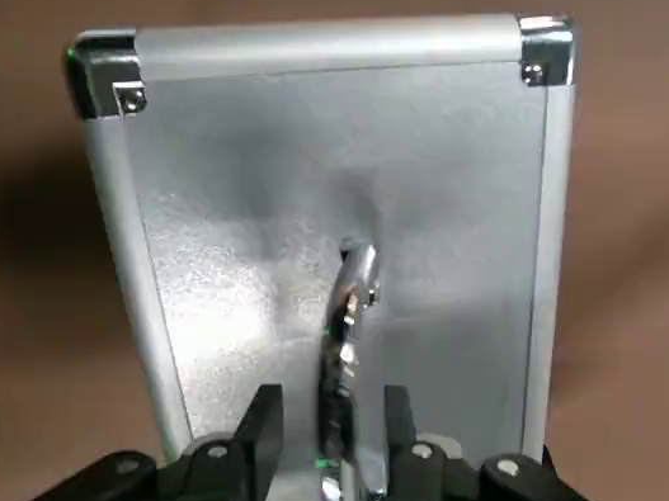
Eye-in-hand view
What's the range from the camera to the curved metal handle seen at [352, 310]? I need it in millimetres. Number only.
161
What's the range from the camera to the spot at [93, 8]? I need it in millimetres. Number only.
269
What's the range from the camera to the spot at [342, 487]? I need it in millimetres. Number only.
183
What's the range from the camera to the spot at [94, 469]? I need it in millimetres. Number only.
105
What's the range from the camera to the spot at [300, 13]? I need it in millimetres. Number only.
280
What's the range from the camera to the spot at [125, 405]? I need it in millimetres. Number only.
355
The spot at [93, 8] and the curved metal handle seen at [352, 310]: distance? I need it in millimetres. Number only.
228
